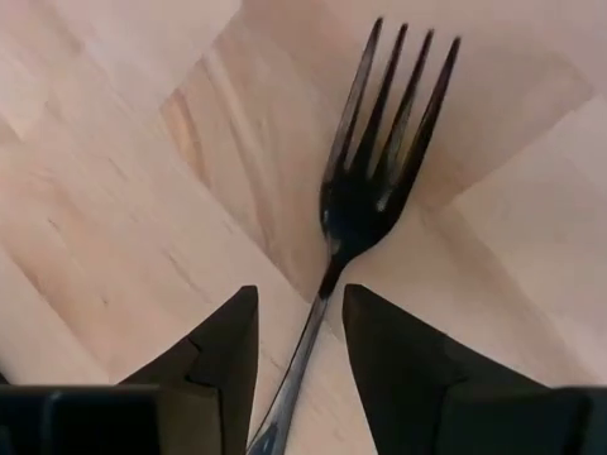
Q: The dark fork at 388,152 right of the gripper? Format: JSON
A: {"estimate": true}
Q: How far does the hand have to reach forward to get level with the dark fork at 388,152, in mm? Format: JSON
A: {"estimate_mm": 16}
